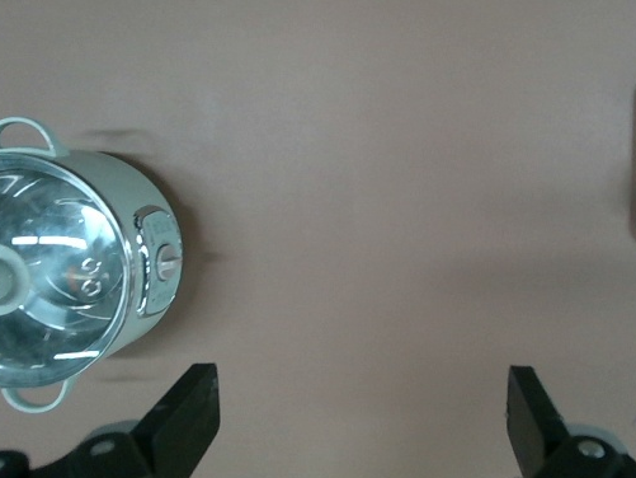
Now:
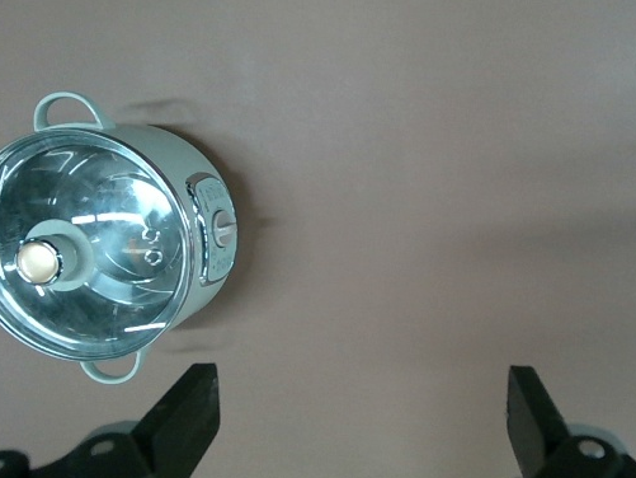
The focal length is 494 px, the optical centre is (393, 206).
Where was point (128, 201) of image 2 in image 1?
[74, 226]
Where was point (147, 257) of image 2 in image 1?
[85, 287]
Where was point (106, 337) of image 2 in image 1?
[32, 364]
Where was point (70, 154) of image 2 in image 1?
[15, 178]
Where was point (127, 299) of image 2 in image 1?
[62, 324]
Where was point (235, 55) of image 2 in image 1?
[198, 94]
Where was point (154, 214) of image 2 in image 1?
[99, 241]
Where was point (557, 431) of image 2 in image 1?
on the gripper
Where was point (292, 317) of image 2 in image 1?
[230, 353]
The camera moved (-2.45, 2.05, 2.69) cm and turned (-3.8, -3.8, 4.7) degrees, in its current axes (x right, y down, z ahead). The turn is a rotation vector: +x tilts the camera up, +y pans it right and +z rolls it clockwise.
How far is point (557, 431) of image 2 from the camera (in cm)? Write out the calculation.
In image 1: it moves with the camera, so can't triangulate
Depth ≈ 11.4 cm
